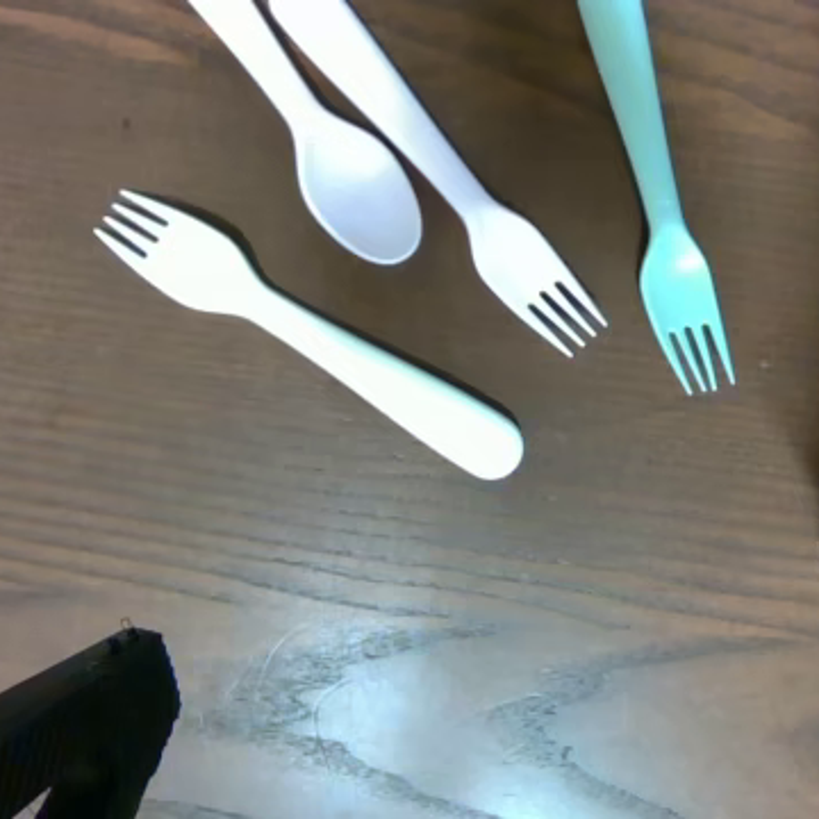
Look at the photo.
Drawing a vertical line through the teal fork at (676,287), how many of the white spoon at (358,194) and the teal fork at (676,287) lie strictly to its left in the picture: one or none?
one
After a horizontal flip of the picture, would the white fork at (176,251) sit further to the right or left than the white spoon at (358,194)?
right
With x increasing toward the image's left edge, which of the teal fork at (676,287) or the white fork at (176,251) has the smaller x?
the teal fork
